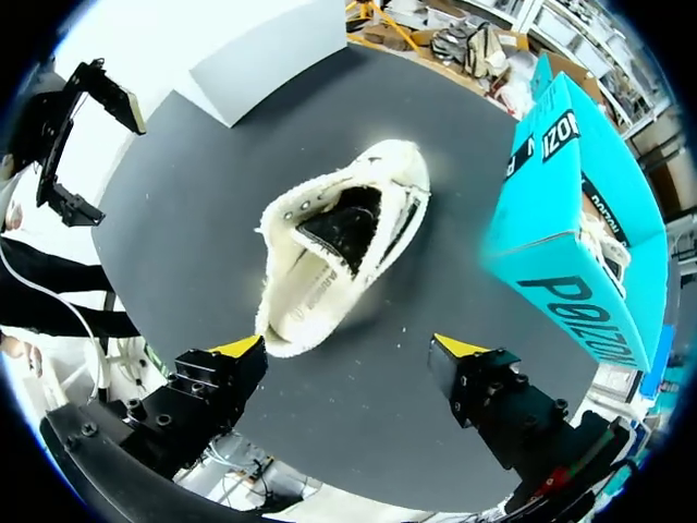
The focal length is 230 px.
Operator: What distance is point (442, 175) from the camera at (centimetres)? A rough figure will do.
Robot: 27cm.
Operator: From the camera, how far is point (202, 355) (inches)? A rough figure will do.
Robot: 3in.
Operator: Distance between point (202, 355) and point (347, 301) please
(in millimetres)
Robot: 119mm.
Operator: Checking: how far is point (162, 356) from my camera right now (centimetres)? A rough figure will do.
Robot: 25cm.
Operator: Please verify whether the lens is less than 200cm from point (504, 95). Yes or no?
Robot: Yes.
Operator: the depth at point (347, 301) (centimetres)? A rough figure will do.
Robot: 17cm.
